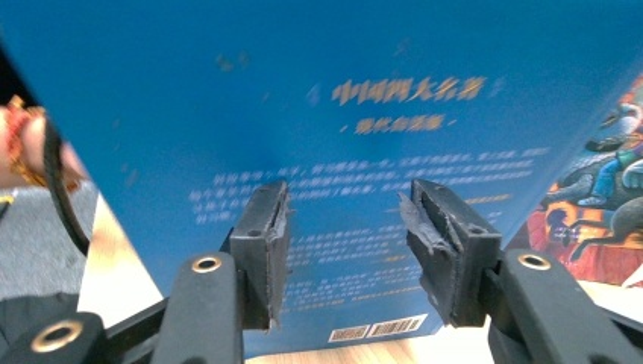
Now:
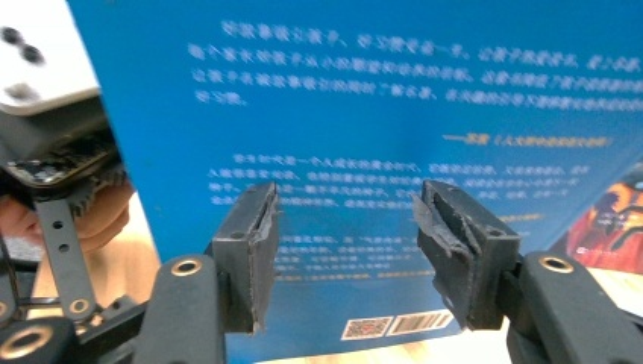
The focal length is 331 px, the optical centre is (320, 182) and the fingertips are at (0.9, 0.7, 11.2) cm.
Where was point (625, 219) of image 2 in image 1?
[577, 232]
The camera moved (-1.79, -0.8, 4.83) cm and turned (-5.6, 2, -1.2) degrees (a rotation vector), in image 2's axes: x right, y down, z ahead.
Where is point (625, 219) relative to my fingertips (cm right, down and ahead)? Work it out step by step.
Same point in image 1: (577, 232)
Lens distortion: small
With the camera's turn undone = (577, 232) rotated by (5.6, -2, 1.2) degrees = (556, 203)
Disparity in x = 556 - 625 = -69 px
Pixels from centre = 556 - 320 = 236 px
Depth = (focal length * move right - pixels from centre * move ahead) / disparity = (331 * (-1.79) - 236 * 4.83) / (-69) = (-592.49 - 1139.88) / (-69) = -1732.37 / (-69) = 25.1 cm
Right of the camera ≈ 23.3 cm
Down from the camera ≈ 2.8 cm
From the fingertips = (right, down, depth) - fingertips = (23.3, 2.8, 25.1) - (0.9, 0.7, 11.2) = (22.4, 2.1, 13.9) cm
Is that point where the fingertips would close? no
